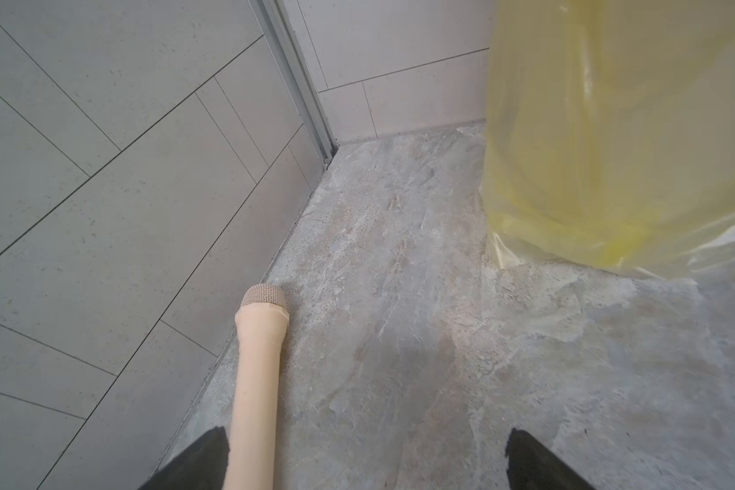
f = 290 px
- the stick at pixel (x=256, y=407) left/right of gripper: Left
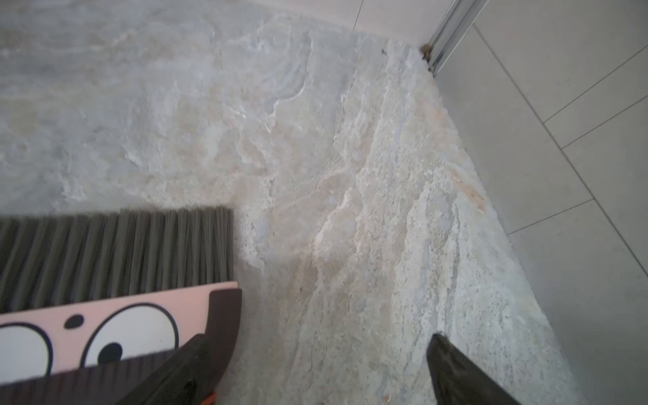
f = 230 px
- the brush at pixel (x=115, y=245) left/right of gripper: Left
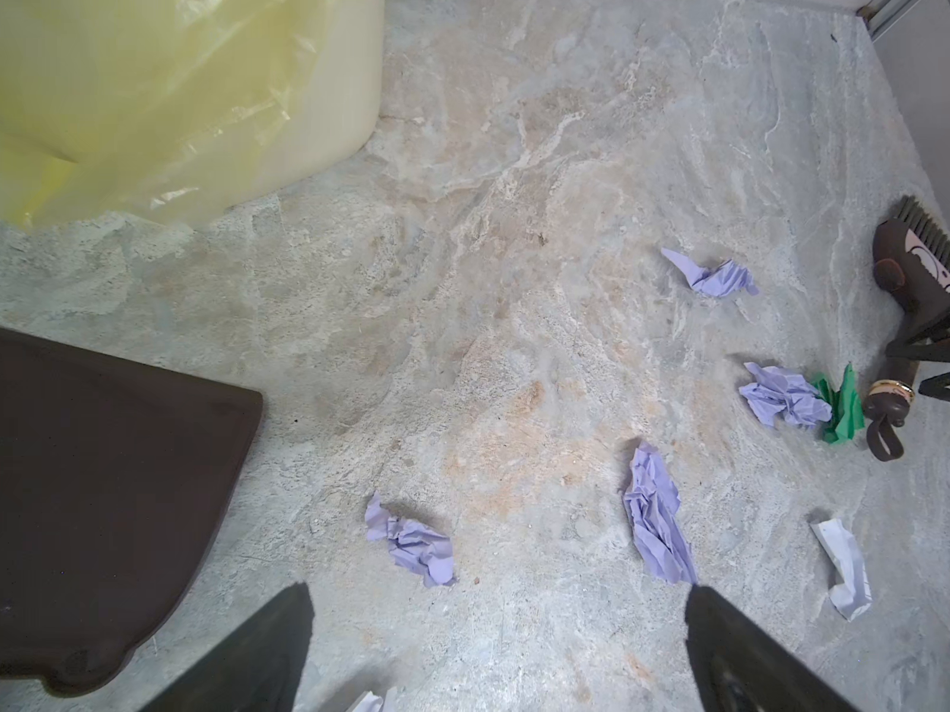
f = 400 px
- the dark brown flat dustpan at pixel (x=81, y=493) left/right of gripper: Left
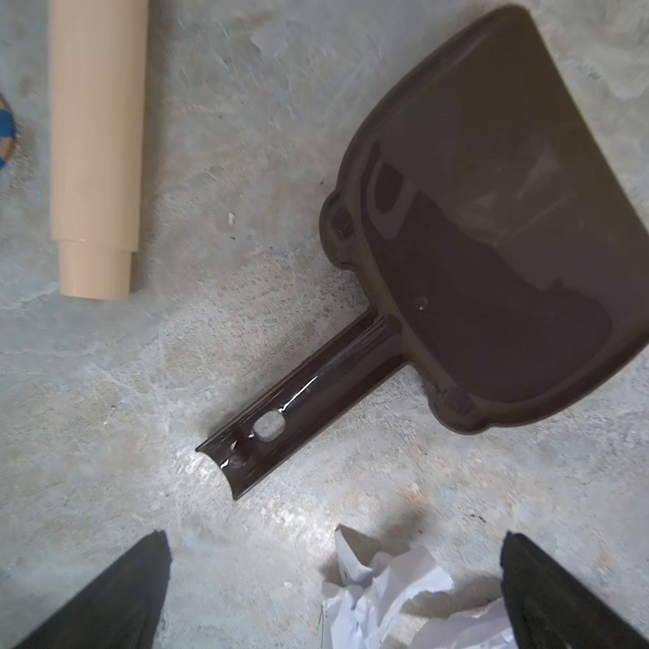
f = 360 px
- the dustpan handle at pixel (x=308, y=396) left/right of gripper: Left
